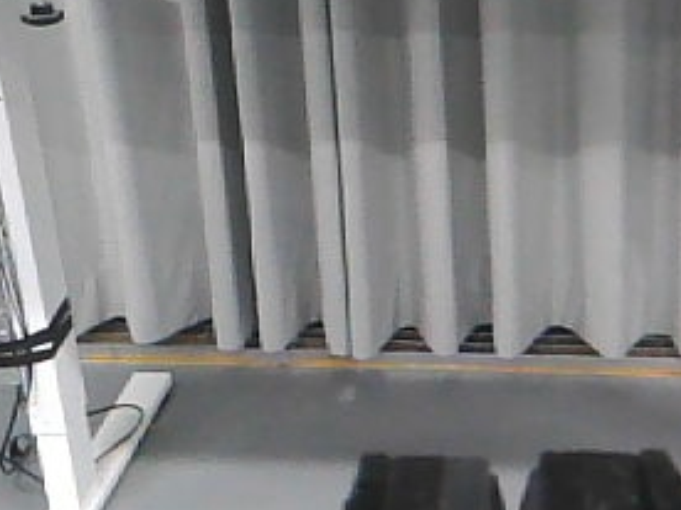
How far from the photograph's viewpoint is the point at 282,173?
1.950 m

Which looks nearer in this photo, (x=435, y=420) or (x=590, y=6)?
(x=590, y=6)

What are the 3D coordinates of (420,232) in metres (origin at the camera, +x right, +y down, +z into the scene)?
(0.126, -0.035, 1.935)

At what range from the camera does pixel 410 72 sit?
1825 mm

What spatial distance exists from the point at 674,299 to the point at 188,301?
32.13 inches

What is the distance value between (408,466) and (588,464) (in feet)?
0.054

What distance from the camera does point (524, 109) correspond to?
1820mm

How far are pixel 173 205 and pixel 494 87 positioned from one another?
0.571 meters

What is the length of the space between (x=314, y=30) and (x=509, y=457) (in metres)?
0.690

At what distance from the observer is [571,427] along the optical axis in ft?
6.042

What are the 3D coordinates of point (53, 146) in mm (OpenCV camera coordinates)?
(-450, -174, 2023)

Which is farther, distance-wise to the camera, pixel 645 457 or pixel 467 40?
pixel 467 40

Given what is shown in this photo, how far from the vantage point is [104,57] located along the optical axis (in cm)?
190.7

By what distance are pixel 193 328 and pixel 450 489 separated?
81.43 inches

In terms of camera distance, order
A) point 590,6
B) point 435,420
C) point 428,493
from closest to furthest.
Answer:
point 428,493
point 590,6
point 435,420

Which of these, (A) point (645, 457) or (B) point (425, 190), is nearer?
(A) point (645, 457)

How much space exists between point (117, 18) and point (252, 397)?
0.625m

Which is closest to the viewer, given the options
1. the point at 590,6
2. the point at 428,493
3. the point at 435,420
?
the point at 428,493

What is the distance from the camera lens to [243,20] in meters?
1.831

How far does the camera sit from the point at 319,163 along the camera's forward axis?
6.252 ft

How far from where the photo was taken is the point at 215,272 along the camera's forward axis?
6.626 ft

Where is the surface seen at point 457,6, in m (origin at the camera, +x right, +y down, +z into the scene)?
(0.171, -0.368, 1.783)

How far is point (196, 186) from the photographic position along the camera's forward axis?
200.3cm
